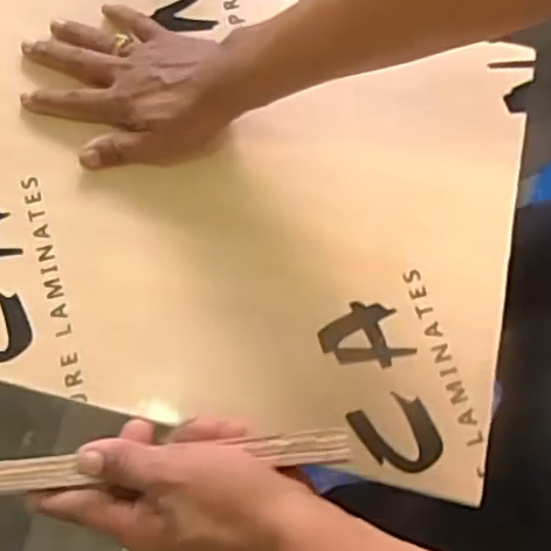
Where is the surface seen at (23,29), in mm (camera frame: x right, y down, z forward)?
(-211, -207, 578)

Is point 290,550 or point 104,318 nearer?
point 290,550

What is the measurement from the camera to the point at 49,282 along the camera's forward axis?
522 millimetres

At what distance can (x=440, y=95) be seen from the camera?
0.610 metres

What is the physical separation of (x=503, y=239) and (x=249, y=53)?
9.28 inches

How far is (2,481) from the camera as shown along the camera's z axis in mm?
415

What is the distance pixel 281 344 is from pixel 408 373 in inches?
3.62

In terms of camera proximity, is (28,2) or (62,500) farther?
(28,2)

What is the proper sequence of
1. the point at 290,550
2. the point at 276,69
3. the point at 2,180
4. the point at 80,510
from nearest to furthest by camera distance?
the point at 290,550 → the point at 80,510 → the point at 276,69 → the point at 2,180

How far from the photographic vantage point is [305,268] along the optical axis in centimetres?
55.4

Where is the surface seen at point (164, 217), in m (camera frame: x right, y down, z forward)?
(-0.086, -0.045, 0.550)

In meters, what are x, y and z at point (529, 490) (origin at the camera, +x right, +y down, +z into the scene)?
(0.183, 0.157, 0.569)

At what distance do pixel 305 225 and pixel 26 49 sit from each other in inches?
10.46

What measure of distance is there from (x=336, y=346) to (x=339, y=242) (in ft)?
0.265

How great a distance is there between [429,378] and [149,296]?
21.0 cm

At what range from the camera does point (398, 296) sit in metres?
0.550

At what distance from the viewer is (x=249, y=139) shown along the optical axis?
0.573 m

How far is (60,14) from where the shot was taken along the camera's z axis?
0.582 meters

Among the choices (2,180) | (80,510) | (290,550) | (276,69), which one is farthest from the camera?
(2,180)

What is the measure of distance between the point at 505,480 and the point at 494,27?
1.084 ft

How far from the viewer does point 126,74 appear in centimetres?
53.7

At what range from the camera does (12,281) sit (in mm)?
518

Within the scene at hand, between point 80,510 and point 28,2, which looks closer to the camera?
point 80,510
